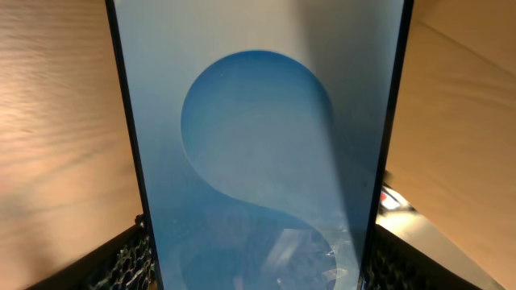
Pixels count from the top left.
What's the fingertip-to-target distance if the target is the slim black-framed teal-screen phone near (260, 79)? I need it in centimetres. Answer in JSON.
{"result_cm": 5.7}
